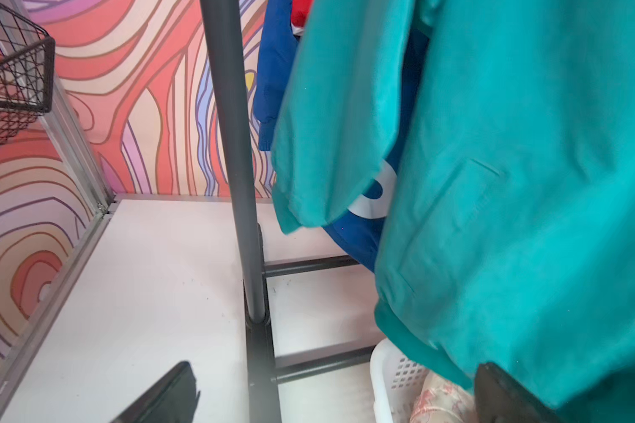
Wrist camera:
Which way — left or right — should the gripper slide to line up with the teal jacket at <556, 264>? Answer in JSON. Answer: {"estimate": "right"}
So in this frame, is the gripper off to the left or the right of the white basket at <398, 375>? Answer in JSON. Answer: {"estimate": "left"}
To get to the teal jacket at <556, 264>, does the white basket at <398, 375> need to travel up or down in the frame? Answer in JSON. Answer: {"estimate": "up"}
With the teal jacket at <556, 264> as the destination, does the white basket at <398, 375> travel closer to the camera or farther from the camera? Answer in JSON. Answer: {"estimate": "closer"}
